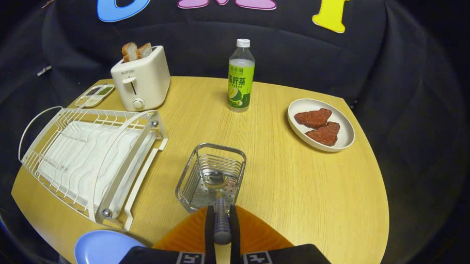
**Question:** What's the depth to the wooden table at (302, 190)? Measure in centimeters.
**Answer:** about 27.6 centimeters

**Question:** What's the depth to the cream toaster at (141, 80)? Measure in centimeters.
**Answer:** about 35.7 centimeters

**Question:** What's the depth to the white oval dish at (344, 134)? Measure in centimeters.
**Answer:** about 37.1 centimeters

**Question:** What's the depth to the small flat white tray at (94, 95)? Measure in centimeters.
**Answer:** about 49.1 centimeters

